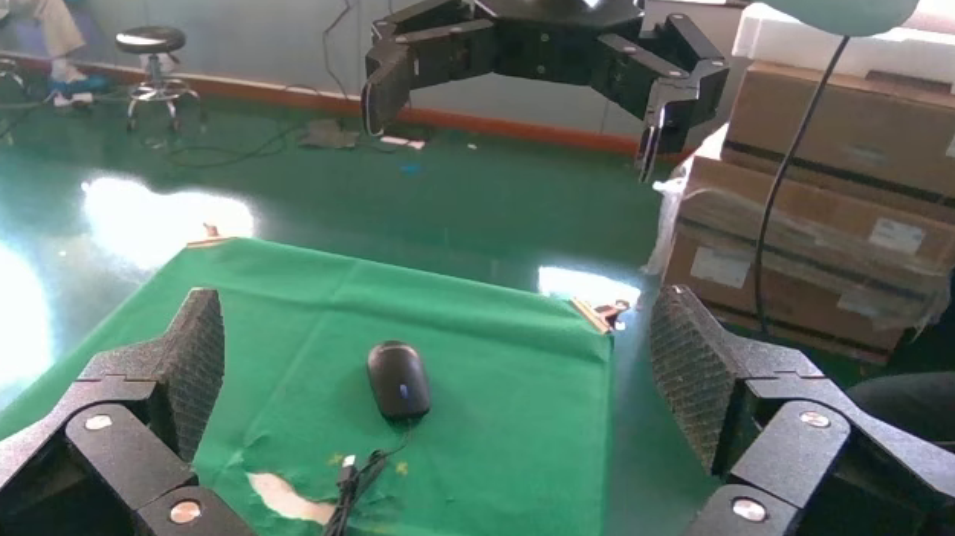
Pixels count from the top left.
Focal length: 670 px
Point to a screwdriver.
There isn't a screwdriver in this view.

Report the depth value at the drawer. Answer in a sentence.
No drawer in view, so I can't say.

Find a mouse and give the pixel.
(399,381)

